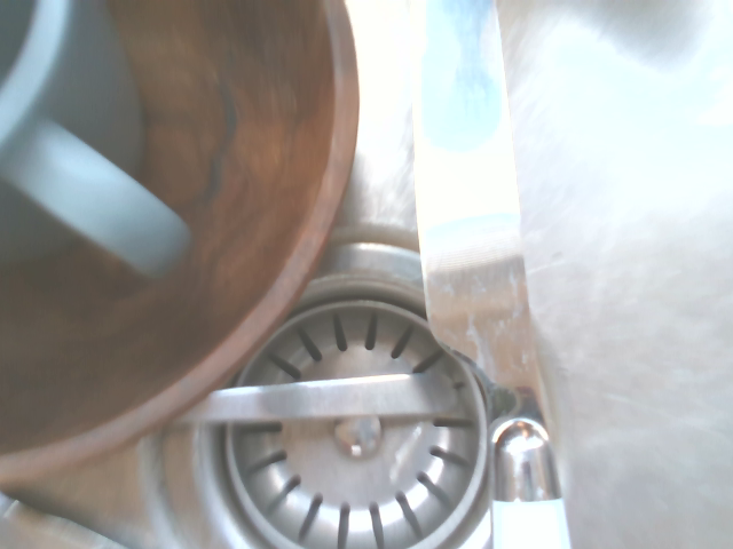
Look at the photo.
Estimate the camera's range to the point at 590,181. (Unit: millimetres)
235 millimeters
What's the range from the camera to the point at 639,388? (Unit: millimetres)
224 millimeters
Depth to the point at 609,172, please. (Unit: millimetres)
236 millimeters
